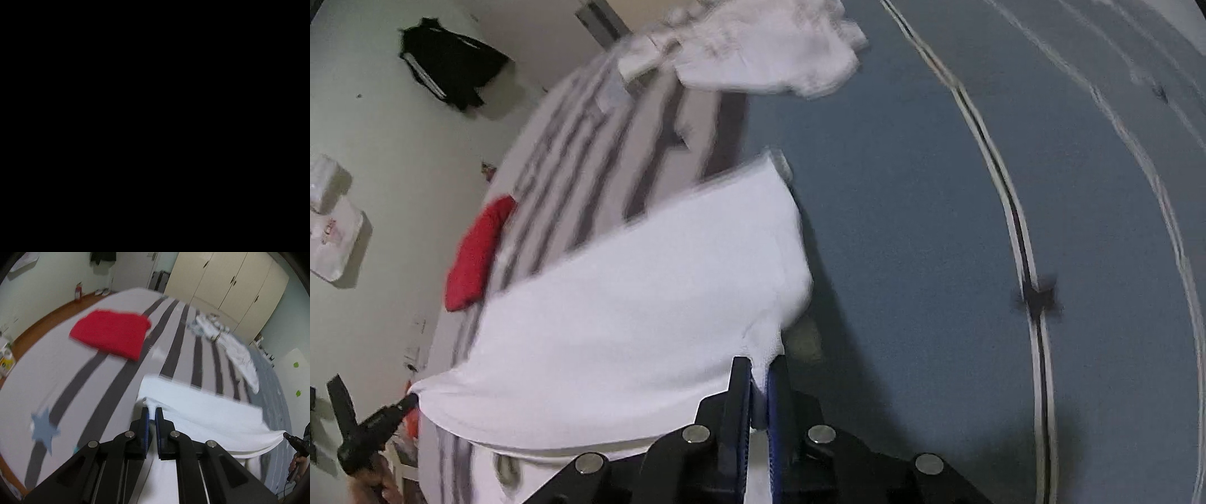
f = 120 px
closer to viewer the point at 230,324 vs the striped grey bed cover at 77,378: striped grey bed cover at 77,378
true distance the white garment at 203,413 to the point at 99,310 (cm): 54.2
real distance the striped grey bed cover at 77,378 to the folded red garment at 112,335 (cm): 16.7
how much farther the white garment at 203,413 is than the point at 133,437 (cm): 21.2
